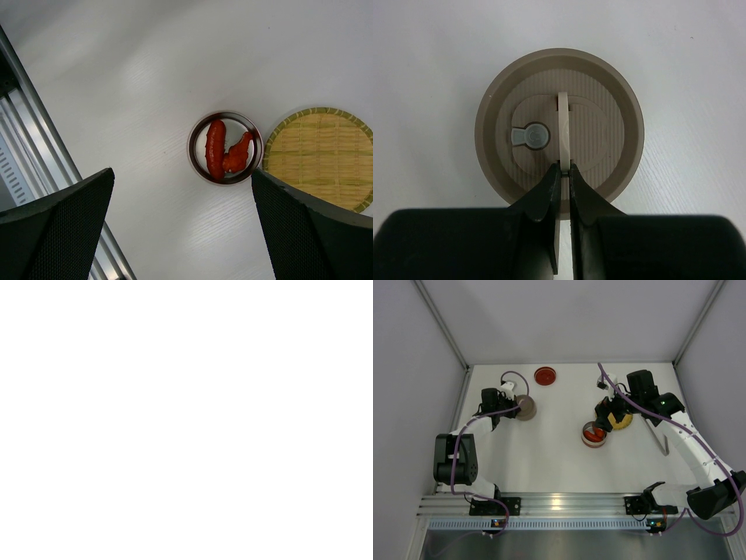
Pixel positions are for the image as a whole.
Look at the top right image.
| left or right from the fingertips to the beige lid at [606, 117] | right |
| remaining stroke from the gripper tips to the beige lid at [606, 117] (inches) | 1.4 |
